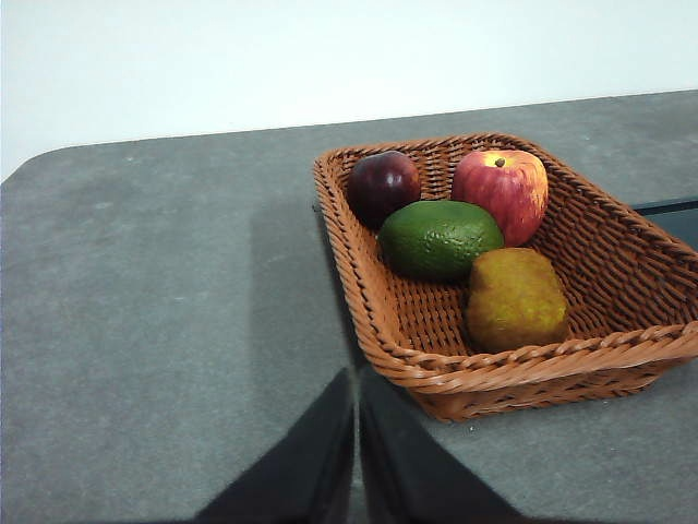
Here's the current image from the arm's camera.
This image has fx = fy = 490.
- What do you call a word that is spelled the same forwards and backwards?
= A palindrome
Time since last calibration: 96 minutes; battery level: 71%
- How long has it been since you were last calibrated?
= It has been 96 minutes since my last calibration.
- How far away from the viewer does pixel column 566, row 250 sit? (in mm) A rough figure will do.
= 356
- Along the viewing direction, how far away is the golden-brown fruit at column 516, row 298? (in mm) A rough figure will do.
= 260
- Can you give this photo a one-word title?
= Fruit
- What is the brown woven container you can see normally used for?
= Holding or carrying things
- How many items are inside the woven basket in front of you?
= Four items
